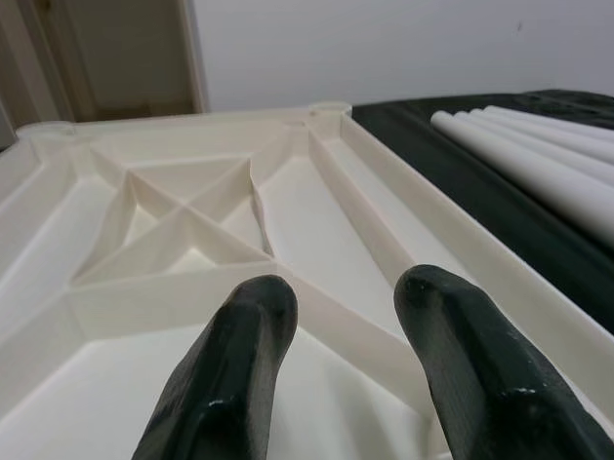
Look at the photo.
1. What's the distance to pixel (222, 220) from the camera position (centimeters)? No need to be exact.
It's 28 centimeters away.
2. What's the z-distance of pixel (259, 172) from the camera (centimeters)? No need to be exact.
Pixel (259, 172) sits about 34 centimeters away.
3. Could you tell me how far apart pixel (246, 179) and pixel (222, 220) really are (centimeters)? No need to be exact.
Best guess: 5 centimeters.
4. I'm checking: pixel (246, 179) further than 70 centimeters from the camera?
No.
